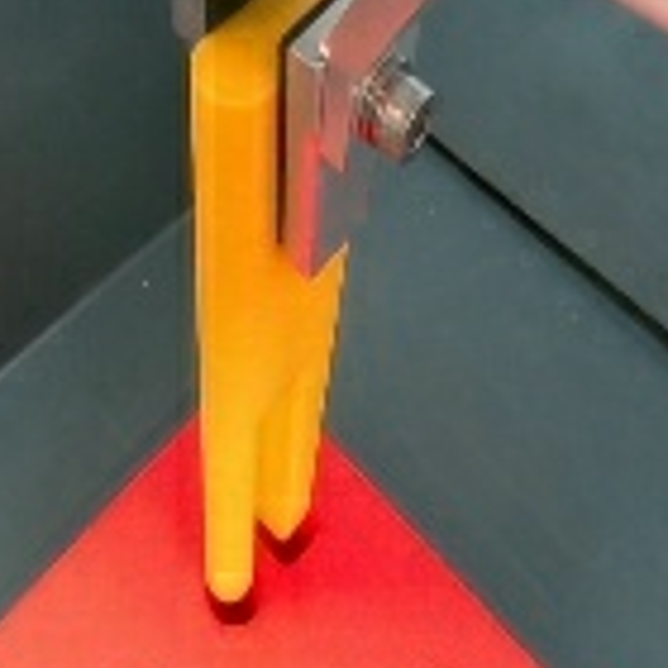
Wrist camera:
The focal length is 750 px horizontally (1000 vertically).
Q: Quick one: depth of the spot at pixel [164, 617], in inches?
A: I'd say 9.1 inches.
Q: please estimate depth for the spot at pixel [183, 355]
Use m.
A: It's roughly 0.340 metres from the lens.
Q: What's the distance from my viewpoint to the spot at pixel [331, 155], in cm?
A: 12.4 centimetres, roughly.
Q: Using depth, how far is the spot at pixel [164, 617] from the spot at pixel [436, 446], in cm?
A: Best guess: 14.4 centimetres.
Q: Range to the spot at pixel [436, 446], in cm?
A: Roughly 33.4 centimetres from the viewpoint.
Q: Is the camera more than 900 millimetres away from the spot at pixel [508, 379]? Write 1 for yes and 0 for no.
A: 0
